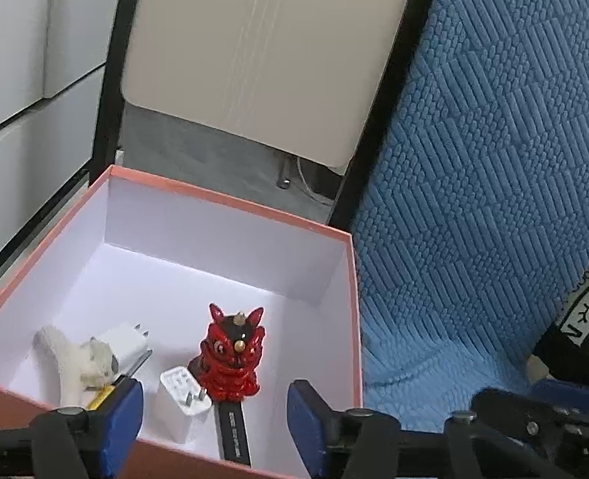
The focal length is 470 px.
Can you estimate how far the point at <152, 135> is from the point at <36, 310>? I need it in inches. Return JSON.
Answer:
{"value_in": 55.4}
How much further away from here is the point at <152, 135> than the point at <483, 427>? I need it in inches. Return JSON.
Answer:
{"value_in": 63.6}
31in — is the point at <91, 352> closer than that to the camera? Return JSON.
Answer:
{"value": true}
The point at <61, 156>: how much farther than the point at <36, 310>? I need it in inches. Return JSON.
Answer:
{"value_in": 13.5}
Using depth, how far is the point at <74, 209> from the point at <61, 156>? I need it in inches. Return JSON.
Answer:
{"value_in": 14.7}
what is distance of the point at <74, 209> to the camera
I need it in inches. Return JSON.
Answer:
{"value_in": 17.8}
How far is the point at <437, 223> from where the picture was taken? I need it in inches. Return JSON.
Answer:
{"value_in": 22.8}
